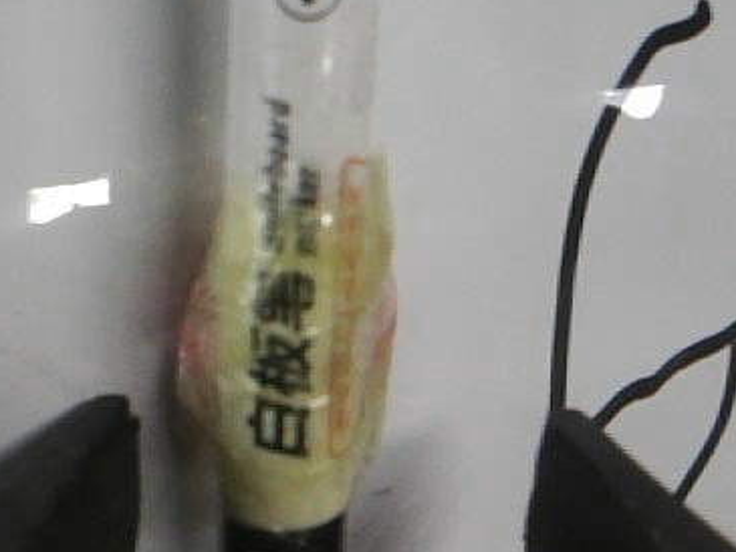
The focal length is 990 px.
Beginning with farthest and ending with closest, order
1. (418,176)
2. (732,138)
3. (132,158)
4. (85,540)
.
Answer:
(732,138), (418,176), (132,158), (85,540)

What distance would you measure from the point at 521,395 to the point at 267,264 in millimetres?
67

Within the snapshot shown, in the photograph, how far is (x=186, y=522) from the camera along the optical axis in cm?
13.4

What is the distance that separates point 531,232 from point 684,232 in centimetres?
3.1

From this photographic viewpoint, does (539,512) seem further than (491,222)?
No

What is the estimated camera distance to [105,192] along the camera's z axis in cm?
11.7

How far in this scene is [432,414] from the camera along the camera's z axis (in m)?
0.15

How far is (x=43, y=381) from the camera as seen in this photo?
12.0 centimetres

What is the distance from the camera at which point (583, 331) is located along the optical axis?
16.0 cm

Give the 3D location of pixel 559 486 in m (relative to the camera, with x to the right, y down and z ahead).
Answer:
(0.020, 0.021, 0.105)

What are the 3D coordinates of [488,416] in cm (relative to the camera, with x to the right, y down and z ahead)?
(1.8, 2.1, 15.5)

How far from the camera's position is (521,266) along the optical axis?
15.1 centimetres

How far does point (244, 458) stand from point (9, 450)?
0.101 ft

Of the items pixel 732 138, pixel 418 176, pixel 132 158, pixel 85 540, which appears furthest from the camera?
pixel 732 138

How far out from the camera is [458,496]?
15.7 centimetres

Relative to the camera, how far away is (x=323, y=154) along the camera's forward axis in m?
0.10

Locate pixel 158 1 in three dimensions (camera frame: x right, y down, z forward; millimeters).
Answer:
(-24, -32, 113)

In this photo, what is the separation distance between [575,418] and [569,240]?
0.150 feet

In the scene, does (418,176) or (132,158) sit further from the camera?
(418,176)

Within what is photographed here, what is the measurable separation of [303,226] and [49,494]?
1.37 inches

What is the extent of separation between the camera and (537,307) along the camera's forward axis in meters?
0.15

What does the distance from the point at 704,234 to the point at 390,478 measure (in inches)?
2.62
